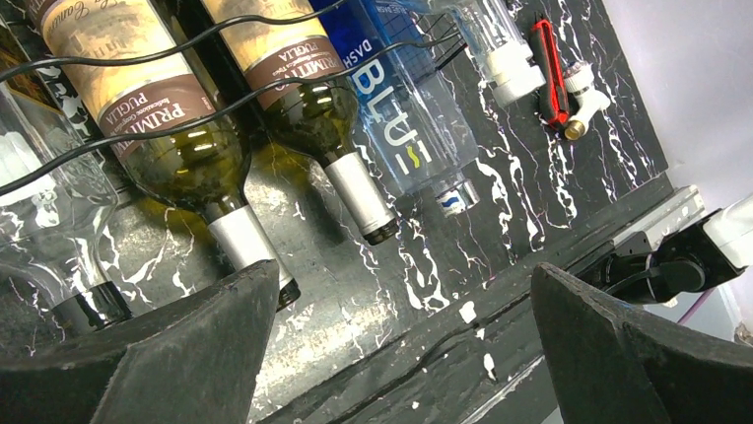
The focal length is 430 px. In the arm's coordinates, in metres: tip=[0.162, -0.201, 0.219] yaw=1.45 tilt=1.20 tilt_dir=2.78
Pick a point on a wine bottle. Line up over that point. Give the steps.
Wine bottle: at (102, 22)
Going straight down, the gripper lands at: (262, 303)
Error right in the picture ~ -0.116 m
Error up in the picture ~ 0.140 m
Picture right, in the arm's axes = (cos(yaw), sin(yaw)) = (cos(1.45), sin(1.45)) = (0.121, 0.993)
Picture up, in the arm's axes = (-sin(yaw), cos(yaw)) = (-0.993, 0.121)
Move = error right * picture right + error up * picture up = -0.116 * (0.121, 0.993) + 0.140 * (-0.993, 0.121) = (-0.153, -0.098) m
New position = tip + move = (0.162, -0.201) + (-0.153, -0.098) = (0.009, -0.299) m
Length of the move = sqrt((-0.153)**2 + (-0.098)**2) = 0.182 m
Lined up before moving (within 0.02 m)? 0.182 >= 0.02, so no
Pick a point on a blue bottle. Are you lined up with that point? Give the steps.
Blue bottle: at (419, 132)
Going straight down, the gripper lands at: (262, 303)
Error right in the picture ~ 0.091 m
Error up in the picture ~ 0.131 m
Picture right, in the arm's axes = (cos(yaw), sin(yaw)) = (cos(1.45), sin(1.45)) = (0.121, 0.993)
Picture up, in the arm's axes = (-sin(yaw), cos(yaw)) = (-0.993, 0.121)
Move = error right * picture right + error up * picture up = 0.091 * (0.121, 0.993) + 0.131 * (-0.993, 0.121) = (-0.119, 0.106) m
New position = tip + move = (0.162, -0.201) + (-0.119, 0.106) = (0.043, -0.095) m
Length of the move = sqrt((-0.119)**2 + 0.106**2) = 0.159 m
Lined up (within 0.02 m)? 0.159 >= 0.02, so no
